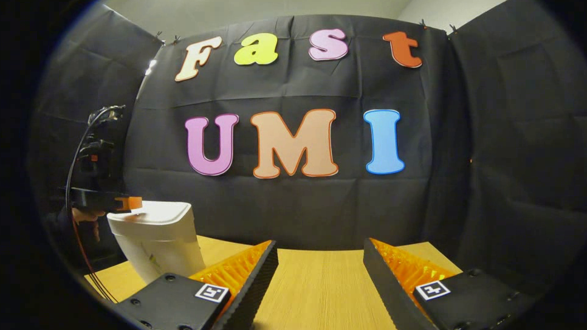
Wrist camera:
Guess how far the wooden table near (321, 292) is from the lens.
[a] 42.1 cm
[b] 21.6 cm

[a]

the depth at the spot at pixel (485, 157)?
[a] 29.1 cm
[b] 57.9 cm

[b]

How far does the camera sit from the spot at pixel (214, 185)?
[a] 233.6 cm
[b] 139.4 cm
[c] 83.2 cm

[c]

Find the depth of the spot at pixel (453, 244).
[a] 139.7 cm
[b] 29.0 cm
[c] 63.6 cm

[c]

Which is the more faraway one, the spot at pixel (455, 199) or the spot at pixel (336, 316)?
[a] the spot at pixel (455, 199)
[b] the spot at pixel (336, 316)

[a]

